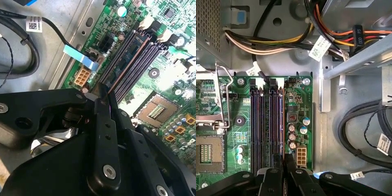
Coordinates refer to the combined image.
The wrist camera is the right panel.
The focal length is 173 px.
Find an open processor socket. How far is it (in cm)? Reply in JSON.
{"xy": [206, 151], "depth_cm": 19.2}
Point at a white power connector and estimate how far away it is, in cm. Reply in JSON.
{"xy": [301, 155], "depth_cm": 18.0}
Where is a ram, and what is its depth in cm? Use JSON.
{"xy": [282, 125], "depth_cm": 18.2}
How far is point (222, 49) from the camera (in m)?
0.169
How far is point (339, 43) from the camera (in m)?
0.161
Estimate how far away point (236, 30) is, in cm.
20.0
